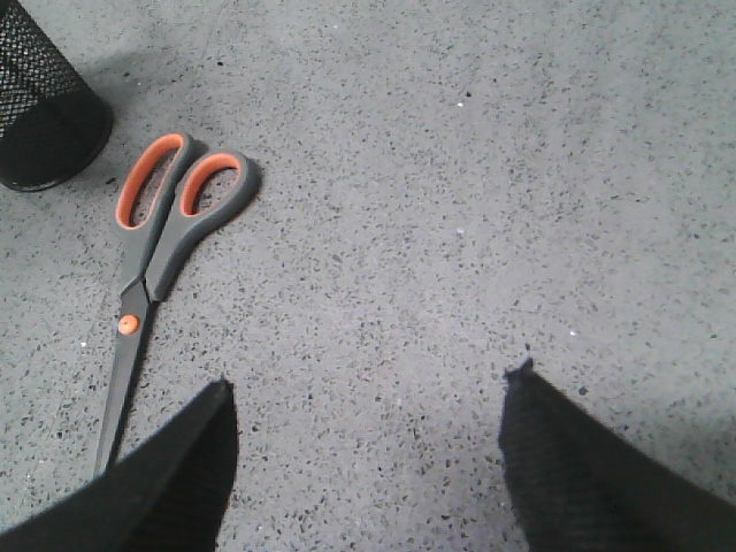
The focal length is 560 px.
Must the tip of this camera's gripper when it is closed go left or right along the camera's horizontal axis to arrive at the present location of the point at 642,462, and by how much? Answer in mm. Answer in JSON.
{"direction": "right", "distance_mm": 37}

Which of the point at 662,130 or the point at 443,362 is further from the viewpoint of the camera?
the point at 662,130

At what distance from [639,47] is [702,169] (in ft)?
0.286

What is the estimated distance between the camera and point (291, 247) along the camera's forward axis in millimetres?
291

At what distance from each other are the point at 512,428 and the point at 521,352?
0.137m

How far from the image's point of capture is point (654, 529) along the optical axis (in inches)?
2.46

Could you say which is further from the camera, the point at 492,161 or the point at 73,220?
the point at 73,220

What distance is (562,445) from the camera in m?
0.085

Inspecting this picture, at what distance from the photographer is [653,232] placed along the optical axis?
0.836 ft

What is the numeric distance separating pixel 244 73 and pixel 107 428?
0.232 m

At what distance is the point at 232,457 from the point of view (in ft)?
0.349

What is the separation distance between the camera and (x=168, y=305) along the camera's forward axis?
28.9 cm

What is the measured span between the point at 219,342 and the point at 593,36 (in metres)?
0.265

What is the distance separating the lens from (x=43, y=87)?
0.317 m

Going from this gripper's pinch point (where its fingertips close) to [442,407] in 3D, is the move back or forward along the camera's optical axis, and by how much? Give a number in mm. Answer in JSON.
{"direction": "forward", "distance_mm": 118}

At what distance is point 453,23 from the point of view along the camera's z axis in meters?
0.354

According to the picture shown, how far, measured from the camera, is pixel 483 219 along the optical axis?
10.89 inches

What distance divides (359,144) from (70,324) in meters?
0.181

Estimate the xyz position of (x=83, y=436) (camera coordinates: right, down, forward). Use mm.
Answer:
(-133, 79, 261)

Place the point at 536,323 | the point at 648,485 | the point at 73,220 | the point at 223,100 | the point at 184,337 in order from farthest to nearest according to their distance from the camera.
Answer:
the point at 223,100, the point at 73,220, the point at 184,337, the point at 536,323, the point at 648,485

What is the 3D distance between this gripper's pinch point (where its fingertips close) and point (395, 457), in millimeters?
121

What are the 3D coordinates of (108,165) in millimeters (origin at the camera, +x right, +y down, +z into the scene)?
(-162, -61, 349)

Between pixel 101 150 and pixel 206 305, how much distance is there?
147 mm

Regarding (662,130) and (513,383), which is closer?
(513,383)

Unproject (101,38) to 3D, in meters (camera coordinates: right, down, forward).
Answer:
(-0.201, -0.167, 0.421)

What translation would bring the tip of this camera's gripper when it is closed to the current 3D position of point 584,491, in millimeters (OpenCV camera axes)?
(28, -1, -40)

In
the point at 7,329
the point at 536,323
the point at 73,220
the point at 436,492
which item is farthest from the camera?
the point at 73,220
